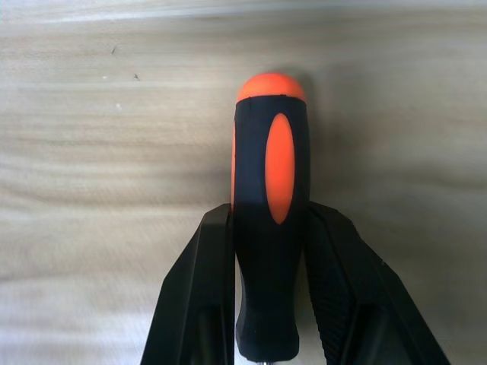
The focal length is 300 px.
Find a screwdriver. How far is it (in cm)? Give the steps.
Position in the image: (271, 133)
Edge pixels: (233, 218), (305, 218)
Apparent span = 305 - 233 = 72 px
Actual span ≈ 2.1 cm
Depth = focal length · actual span / apparent span = 300 · 2.1 / 72 = 8.8 cm
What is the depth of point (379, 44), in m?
0.111
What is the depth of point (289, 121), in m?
0.085
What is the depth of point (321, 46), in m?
0.112
